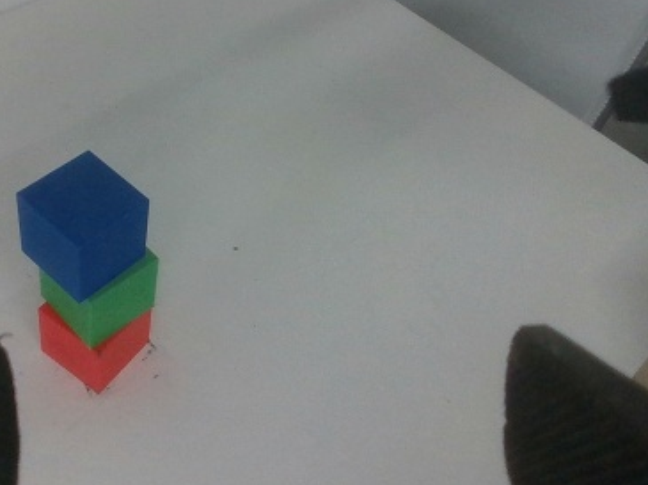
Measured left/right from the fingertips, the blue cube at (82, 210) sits 81 mm left.
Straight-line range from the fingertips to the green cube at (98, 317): 343 mm.
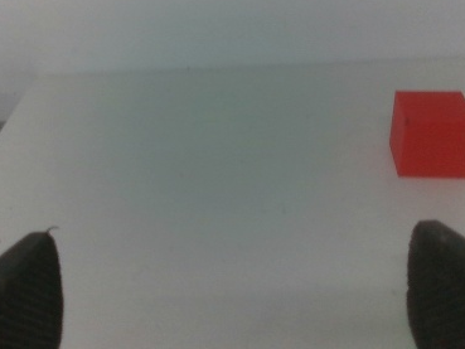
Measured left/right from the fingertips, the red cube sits 161 mm right.
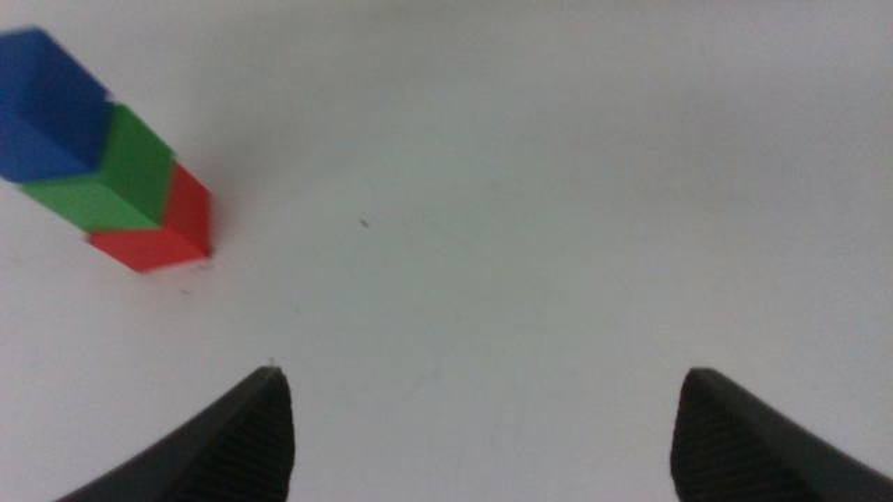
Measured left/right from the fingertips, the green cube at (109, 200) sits 184 mm left.
